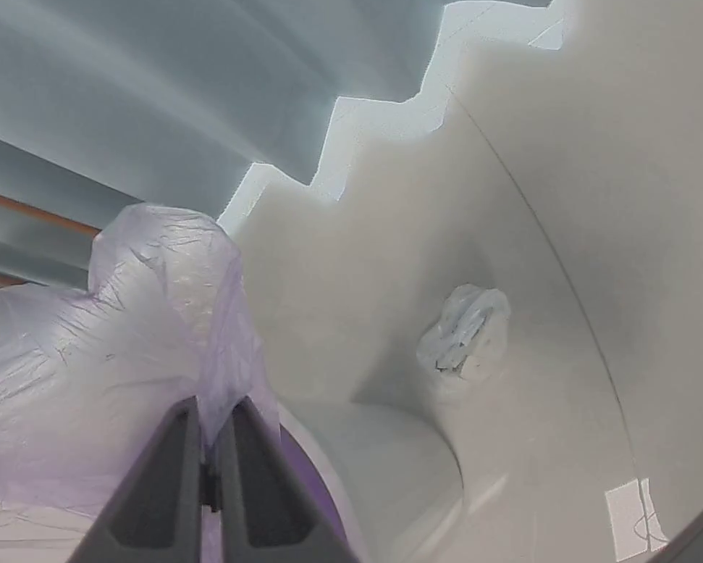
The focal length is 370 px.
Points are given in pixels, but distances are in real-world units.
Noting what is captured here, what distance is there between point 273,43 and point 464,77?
245mm

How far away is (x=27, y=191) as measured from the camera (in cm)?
43.3

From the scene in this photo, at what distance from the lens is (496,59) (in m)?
0.43

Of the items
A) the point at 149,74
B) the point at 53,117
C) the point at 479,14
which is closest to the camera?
the point at 149,74

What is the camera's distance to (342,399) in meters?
0.45

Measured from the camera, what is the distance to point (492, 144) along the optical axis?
0.42 metres

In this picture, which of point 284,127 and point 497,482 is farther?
point 284,127

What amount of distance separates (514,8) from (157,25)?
443mm

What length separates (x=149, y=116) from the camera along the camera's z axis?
17.25 inches

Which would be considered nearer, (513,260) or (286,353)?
(513,260)

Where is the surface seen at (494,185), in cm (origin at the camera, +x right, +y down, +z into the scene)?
(15.7, -9.6, 40.9)

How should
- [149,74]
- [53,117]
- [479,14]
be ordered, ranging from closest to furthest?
1. [149,74]
2. [53,117]
3. [479,14]

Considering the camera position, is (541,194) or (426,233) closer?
(541,194)

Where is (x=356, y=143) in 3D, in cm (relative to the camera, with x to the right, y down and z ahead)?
(1.4, -19.2, 52.3)

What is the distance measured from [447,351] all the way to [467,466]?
0.424 feet

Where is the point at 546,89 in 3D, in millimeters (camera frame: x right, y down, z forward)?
(232, -197, 389)

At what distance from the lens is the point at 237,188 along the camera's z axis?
61.0 cm

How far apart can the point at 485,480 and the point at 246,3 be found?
21.37 inches

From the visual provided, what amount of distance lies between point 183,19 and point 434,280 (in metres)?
0.39

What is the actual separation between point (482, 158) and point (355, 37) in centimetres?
19.1

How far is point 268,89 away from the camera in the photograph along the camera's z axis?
41.1 centimetres

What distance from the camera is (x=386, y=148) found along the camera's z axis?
49.4 cm

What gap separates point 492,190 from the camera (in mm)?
409
